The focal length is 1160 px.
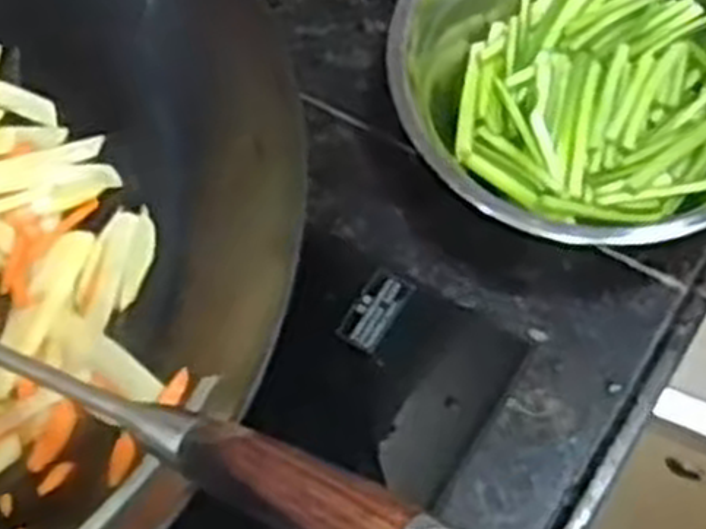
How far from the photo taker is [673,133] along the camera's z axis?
627 mm

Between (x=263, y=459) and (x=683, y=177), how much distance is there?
1.125 feet

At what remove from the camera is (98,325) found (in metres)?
0.539

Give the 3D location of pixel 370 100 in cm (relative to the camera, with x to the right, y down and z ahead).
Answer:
(1.0, -9.5, 67.1)

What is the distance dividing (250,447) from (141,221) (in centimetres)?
19.5

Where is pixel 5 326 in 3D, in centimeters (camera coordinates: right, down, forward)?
(-16.5, 2.9, 54.7)

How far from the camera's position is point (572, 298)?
61.9cm

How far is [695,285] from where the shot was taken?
24.04 inches

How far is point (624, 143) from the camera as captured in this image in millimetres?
627

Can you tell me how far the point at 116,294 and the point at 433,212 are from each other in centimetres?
19.2

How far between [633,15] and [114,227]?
1.017 feet

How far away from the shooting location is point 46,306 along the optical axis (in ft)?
1.800

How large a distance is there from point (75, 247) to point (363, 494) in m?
0.250

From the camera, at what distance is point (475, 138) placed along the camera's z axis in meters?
0.632

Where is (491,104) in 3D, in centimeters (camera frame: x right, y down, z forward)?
(7.6, -8.8, 63.8)

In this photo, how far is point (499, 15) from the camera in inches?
26.62

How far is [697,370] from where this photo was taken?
151.8cm
